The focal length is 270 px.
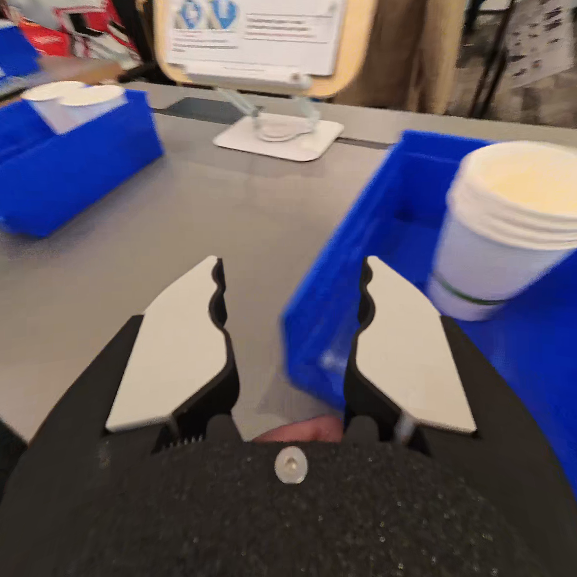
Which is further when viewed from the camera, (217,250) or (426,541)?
(217,250)

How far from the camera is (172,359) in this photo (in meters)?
0.075

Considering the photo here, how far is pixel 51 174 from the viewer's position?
0.369 meters

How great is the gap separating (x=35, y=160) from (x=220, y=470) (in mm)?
473

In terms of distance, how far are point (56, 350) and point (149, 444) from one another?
0.304 m

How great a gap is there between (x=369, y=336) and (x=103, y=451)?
0.069 m

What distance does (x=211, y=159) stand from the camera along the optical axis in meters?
0.500

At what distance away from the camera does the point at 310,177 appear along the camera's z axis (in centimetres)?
43.9

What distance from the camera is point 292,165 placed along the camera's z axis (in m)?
0.466

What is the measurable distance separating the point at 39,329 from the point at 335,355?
0.312 metres

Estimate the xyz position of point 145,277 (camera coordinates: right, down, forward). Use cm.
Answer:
(-17.3, -1.5, 33.3)

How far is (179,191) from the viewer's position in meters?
0.441

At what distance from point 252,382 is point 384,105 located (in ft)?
5.701

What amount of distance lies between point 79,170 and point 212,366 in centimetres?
47.6

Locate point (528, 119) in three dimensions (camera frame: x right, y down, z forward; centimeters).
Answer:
(183.1, -129.8, 196.6)

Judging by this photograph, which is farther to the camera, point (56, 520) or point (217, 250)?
point (217, 250)

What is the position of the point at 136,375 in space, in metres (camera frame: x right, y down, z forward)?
(-0.038, 0.022, 0.071)

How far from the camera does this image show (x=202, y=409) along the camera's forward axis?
0.068m

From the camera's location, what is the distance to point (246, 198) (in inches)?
16.42

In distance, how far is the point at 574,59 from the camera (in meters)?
2.662

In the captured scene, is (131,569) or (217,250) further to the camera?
(217,250)
